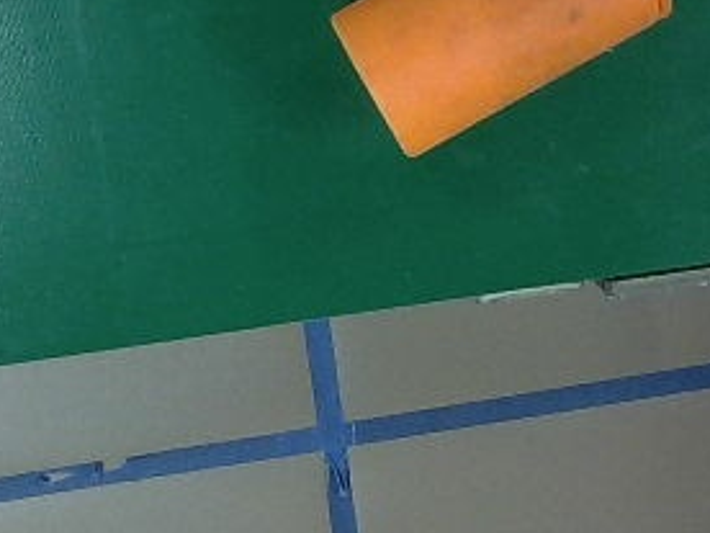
Which sits closer to the camera, the point at (75, 457) or the point at (173, 263), in this frame?
Options: the point at (173, 263) | the point at (75, 457)
=> the point at (173, 263)
The point at (312, 503) is it farther from camera than the point at (623, 178)?
Options: No | Yes
=> Yes
Let me check the distance from the point at (104, 171) to the point at (623, 178).
Options: 15.6 cm | 24.6 cm | 6.3 cm | 9.9 cm
=> 15.6 cm
How far apart are the point at (333, 63) and the point at (312, 503) in real space, point to point?
Options: 19.4 cm | 54.3 cm | 38.6 cm | 27.4 cm
=> 19.4 cm
Estimate how far the point at (322, 55) lies from the point at (173, 263) in the physical scene.
Options: 7.7 cm | 4.3 cm | 13.7 cm | 24.5 cm
=> 7.7 cm
